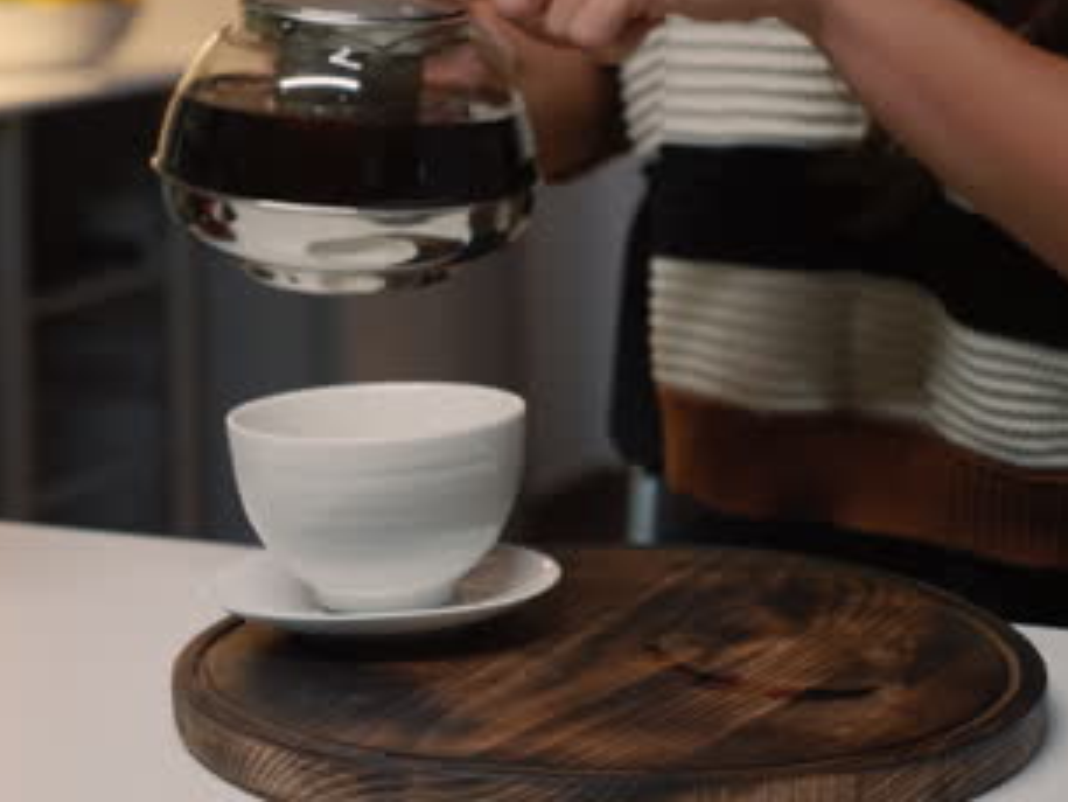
How much distance lies between the white ceramic cup at pixel column 379, row 485 and the white saucer at pixel column 309, row 618, point to point? Give it in cm. Return JSON.
=> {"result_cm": 6}
So how long's the white saucer? Give it in cm. Return JSON.
=> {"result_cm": 13}
Range to the white saucer? Give it in cm. Return JSON.
=> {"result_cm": 142}
Looking at the picture, what's the actual width of the white ceramic cup? Give it in cm. Return JSON.
=> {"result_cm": 10}
For this image, determine the depth of the glass teapot. Give it in cm. Return JSON.
=> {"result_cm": 147}
Camera-wise, the white ceramic cup or the bowl of fruit, which is closer? Return JSON.
=> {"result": "white ceramic cup"}
